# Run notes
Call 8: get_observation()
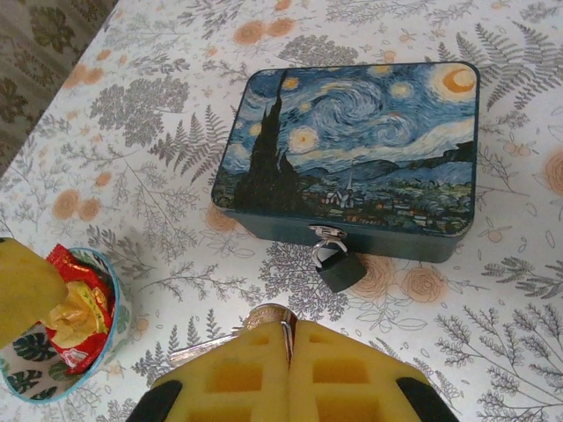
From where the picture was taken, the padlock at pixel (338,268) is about 25.5 centimeters away.
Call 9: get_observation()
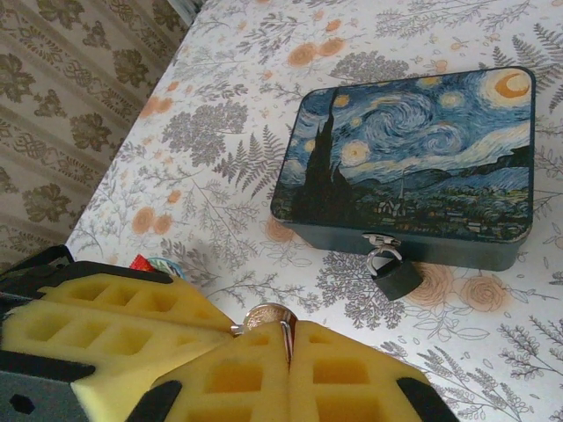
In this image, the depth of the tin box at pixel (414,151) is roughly 24.1 centimeters.
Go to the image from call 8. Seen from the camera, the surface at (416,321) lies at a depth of 25.2 centimeters.
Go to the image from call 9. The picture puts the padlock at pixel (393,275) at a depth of 25.9 centimeters.
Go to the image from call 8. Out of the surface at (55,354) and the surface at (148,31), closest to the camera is the surface at (55,354).
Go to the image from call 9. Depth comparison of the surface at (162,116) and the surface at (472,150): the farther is the surface at (162,116).
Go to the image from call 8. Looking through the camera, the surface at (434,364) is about 23.8 centimeters away.
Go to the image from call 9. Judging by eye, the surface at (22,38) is 49.5 centimeters from the camera.
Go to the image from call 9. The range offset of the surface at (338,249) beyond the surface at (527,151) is 10.5 centimeters.
